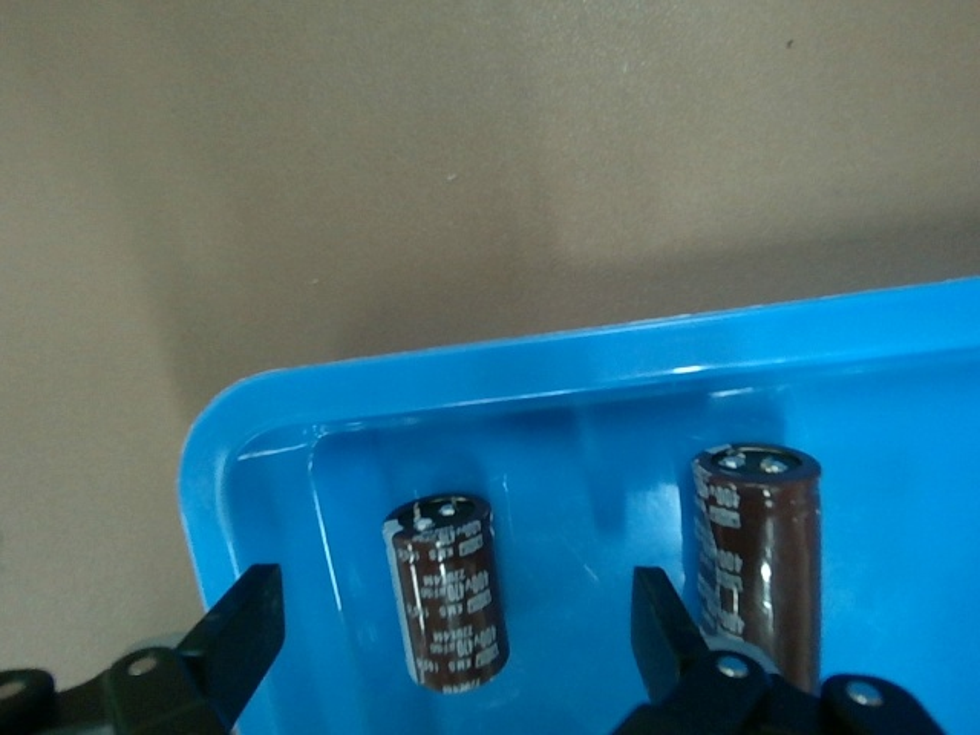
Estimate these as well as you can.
The tray at (x=576, y=429) lies roughly 6 centimeters from the fingertips.
The up/down offset of the dark brown cylindrical electrolytic capacitor at (x=440, y=535) from the tool axis, in the gripper's own frame, is 2 centimeters up.
